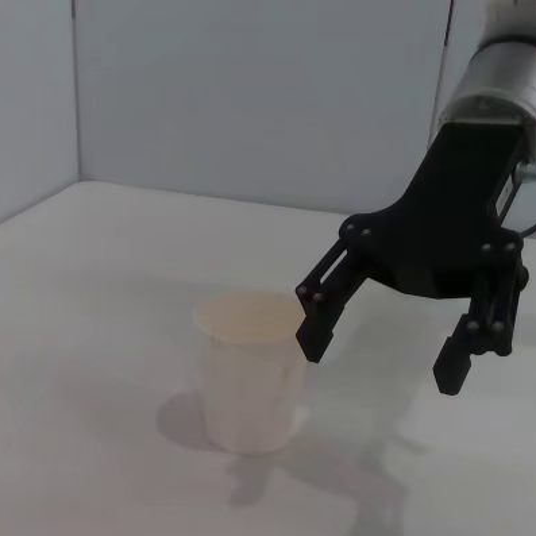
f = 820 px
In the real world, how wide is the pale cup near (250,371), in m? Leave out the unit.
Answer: 0.061
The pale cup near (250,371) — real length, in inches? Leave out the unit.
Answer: 3.8
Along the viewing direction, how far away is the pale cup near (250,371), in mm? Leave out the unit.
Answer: 452
